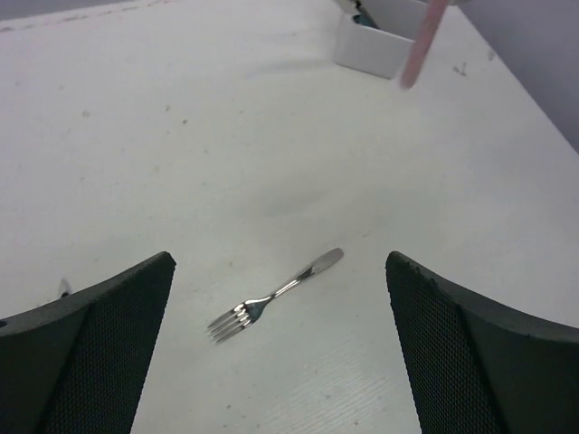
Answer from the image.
**Question:** From the camera's perspective, should a hand pushing the handle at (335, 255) sideways toward the gripper start on its right or left side?
**Answer:** Right

**Question:** If someone wants to set a spoon beside the handle on the side opposite the gripper, which side, right or left, in the camera's view should they use?
**Answer:** Right

